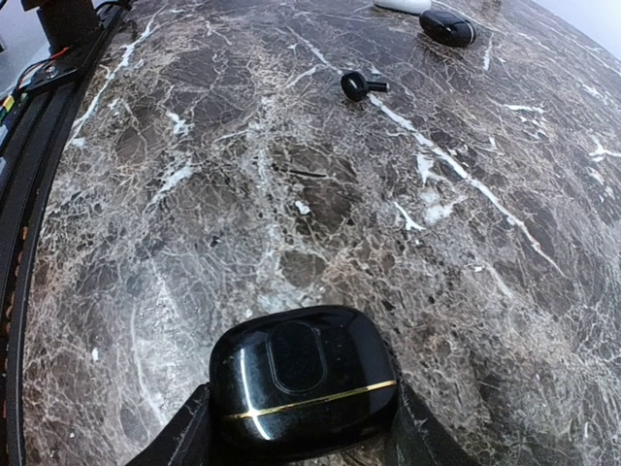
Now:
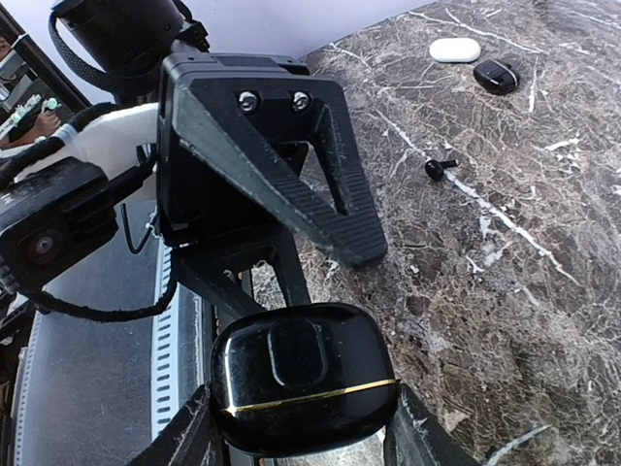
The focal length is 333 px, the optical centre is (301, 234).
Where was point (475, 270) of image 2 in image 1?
[410, 226]
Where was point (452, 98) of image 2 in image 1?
[388, 34]
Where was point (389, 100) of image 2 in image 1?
[307, 21]
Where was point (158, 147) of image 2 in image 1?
out of view
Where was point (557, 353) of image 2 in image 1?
[542, 379]
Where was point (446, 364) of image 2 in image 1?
hidden
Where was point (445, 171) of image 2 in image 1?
[369, 93]
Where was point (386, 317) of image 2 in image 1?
[239, 283]
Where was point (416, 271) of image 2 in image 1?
[305, 211]
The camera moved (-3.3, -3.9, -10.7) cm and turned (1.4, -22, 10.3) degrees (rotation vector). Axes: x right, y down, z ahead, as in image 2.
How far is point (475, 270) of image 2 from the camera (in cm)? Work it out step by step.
Same point in image 1: (410, 226)
Lens distortion: too large to triangulate
Depth: about 21.6 cm
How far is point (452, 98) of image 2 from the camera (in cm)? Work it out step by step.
Same point in image 1: (388, 34)
Lens distortion: too large to triangulate
Depth: about 32.1 cm
